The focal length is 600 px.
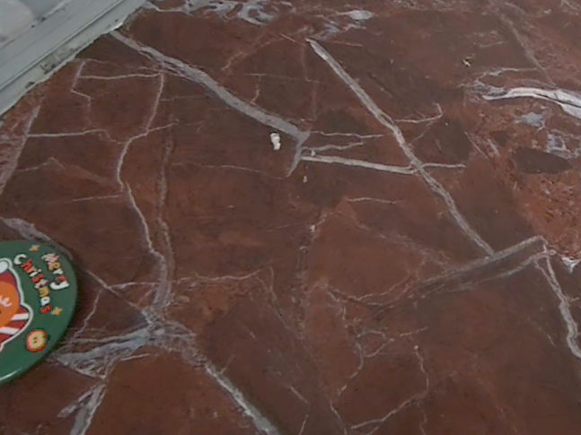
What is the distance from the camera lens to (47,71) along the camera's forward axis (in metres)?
0.339

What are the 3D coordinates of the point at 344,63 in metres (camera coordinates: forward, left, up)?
(0.306, -0.027, 0.072)

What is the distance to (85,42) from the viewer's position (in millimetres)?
320

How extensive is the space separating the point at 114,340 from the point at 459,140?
0.155m

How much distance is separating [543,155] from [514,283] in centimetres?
6.8

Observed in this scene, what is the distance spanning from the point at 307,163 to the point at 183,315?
2.96 inches

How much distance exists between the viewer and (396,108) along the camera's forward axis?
289 millimetres

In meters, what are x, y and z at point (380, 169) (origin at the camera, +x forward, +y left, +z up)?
(0.271, -0.040, 0.020)

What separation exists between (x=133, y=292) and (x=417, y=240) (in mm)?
104

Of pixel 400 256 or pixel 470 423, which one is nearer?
pixel 470 423

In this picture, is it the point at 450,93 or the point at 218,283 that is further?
the point at 450,93

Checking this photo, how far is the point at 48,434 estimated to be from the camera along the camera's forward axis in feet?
0.748

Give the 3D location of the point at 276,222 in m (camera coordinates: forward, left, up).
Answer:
(0.261, 0.003, -0.001)

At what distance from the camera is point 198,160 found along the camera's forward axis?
279 millimetres

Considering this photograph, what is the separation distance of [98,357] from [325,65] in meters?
0.151

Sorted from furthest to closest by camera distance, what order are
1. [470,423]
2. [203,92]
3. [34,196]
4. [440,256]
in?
[203,92], [34,196], [440,256], [470,423]

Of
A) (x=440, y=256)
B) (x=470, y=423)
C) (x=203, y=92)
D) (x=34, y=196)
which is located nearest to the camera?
(x=470, y=423)

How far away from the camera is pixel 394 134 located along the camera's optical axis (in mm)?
281

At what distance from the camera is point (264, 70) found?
30.4 centimetres

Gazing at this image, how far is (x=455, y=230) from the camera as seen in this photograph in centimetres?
25.2

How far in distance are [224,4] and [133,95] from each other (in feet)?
0.223

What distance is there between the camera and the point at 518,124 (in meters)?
0.281

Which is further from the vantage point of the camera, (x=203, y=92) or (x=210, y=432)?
(x=203, y=92)
